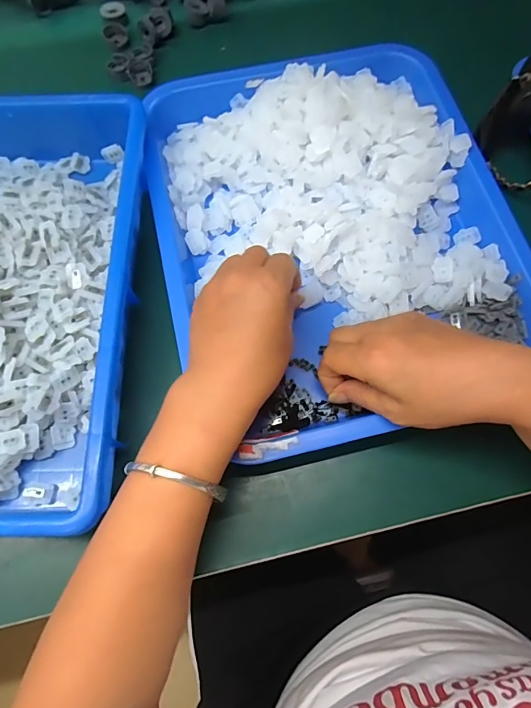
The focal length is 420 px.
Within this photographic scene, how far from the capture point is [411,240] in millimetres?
378

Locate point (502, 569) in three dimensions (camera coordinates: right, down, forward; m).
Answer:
(0.363, 0.330, 0.624)

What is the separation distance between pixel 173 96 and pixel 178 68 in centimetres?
9.5

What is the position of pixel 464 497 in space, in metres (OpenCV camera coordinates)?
(0.151, 0.110, 0.313)

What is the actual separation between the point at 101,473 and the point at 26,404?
0.300ft

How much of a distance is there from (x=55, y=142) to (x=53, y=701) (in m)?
0.466

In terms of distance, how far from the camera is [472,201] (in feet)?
1.314

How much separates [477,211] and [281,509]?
0.320 metres

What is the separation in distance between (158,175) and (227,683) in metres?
0.542

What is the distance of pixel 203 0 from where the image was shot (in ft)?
1.742

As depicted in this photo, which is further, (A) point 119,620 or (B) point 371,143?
(B) point 371,143

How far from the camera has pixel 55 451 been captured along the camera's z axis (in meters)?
0.333

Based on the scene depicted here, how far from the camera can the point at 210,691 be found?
0.457m

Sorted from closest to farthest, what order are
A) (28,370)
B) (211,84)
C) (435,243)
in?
(28,370) → (435,243) → (211,84)

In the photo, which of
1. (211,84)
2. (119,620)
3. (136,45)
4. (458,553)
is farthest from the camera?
(458,553)

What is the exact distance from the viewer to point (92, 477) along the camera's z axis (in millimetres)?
267

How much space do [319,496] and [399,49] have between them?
449 millimetres

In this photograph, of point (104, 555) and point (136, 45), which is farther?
point (136, 45)

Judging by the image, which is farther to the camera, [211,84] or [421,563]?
[421,563]

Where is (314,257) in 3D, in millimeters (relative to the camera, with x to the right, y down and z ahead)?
(42, -81, 368)

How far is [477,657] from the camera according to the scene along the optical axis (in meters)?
0.323

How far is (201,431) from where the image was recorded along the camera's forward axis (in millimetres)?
256

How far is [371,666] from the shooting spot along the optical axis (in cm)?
34.6
